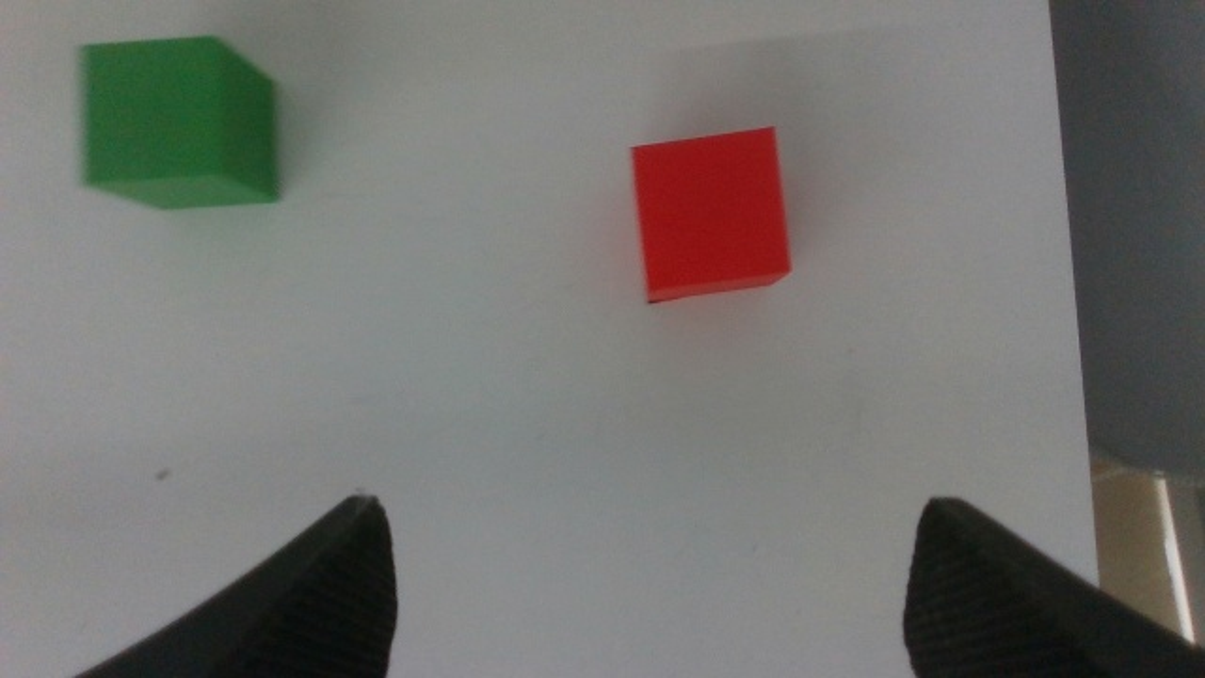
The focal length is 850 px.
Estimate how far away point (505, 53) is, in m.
0.346
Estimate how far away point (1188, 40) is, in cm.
46.2
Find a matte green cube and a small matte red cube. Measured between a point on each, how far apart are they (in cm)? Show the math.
Matte green cube: pixel (179, 121), depth ≈ 29.6 cm
Small matte red cube: pixel (710, 211), depth ≈ 29.0 cm
Offset in the image plane ≈ 18.5 cm
Depth offset = 29.6 - 29.0 = 0.6 cm
Total distance = √(offset in the image plane² + depth offset²) = √(18.5² + 0.6²) = 18.5 cm
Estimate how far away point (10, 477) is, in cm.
34.8
